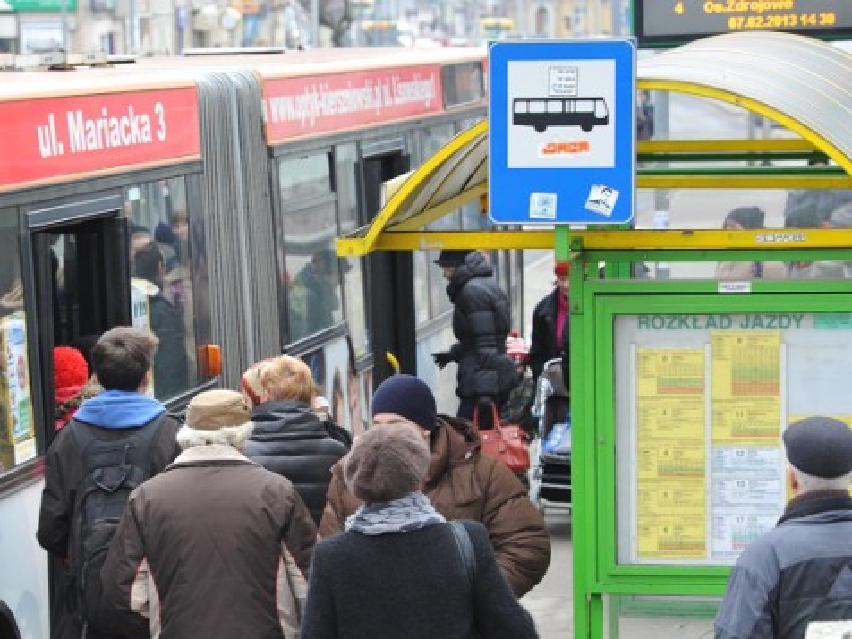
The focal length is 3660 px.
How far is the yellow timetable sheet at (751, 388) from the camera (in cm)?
1046.7
